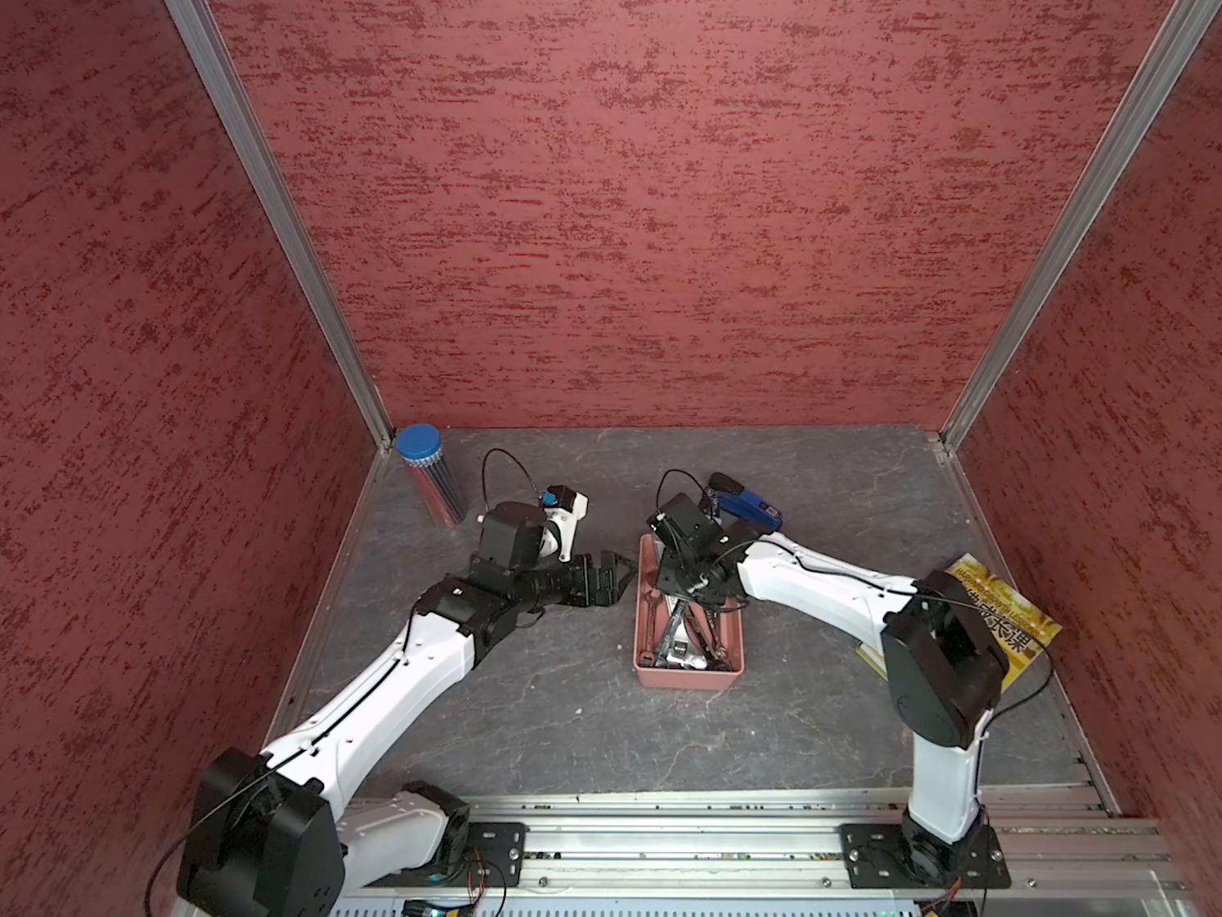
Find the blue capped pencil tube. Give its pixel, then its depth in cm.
(419, 446), 93.7 cm
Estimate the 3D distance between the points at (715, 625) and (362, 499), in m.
0.740
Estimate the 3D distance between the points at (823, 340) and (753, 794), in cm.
76.7
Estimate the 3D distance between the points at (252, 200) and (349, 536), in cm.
57.5
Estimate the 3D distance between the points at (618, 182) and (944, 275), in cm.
56.2
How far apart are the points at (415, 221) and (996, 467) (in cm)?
111.5
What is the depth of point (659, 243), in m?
0.948
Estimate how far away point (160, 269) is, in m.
0.690
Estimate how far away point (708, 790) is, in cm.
81.0
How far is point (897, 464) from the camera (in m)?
1.189
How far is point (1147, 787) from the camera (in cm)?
79.8
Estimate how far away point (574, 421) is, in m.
1.260
